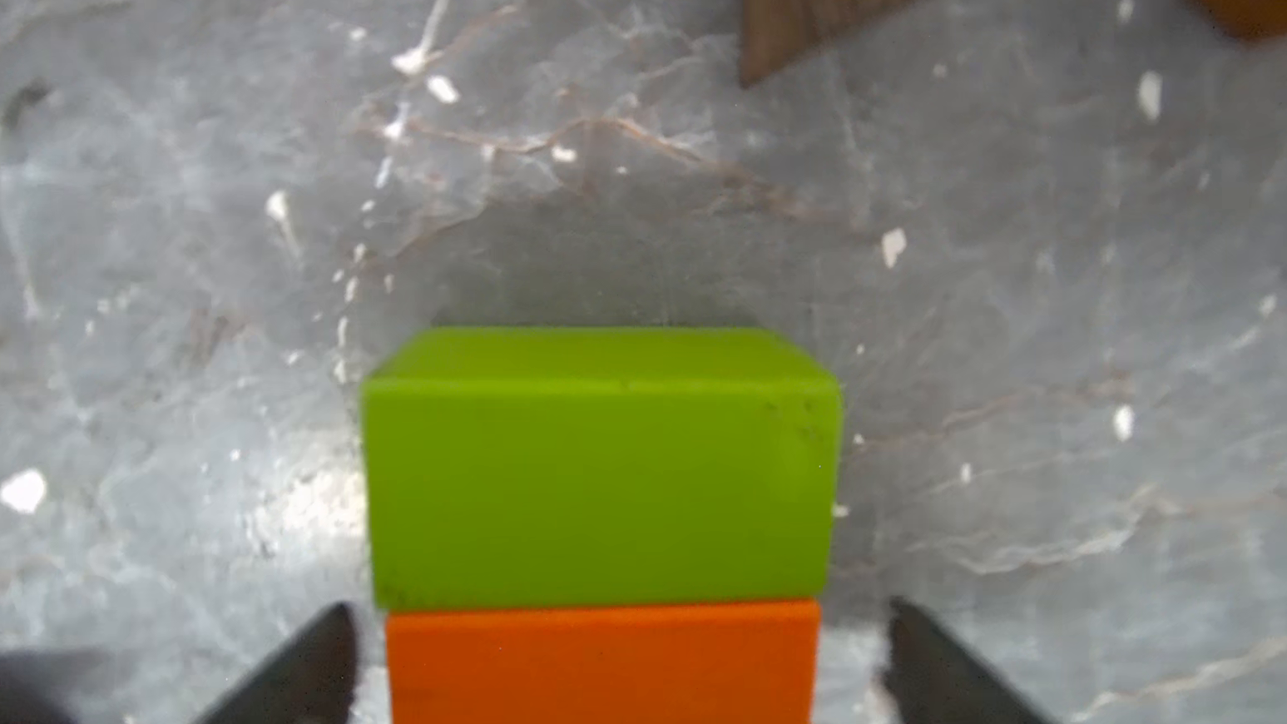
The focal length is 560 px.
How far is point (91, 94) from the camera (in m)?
0.084
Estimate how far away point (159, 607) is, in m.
0.100
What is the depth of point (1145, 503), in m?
0.112
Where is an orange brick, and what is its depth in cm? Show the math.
Location: (605, 701)
Edges: (392, 709), (811, 695)
Apparent size = √((811 − 392)² + (709 − 695)²) = 419 px
Actual size ≈ 5.7 cm
Distance from the camera = focal length × actual size ÷ apparent size = 560 × 5.7 ÷ 419 = 7.6 cm
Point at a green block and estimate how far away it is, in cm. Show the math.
Location: (593, 466)
Edges: (367, 470), (837, 459)
Apparent size = √((837 − 367)² + (470 − 459)²) = 470 px
Actual size ≈ 5.9 cm
Distance from the camera = focal length × actual size ÷ apparent size = 560 × 5.9 ÷ 470 = 7.0 cm
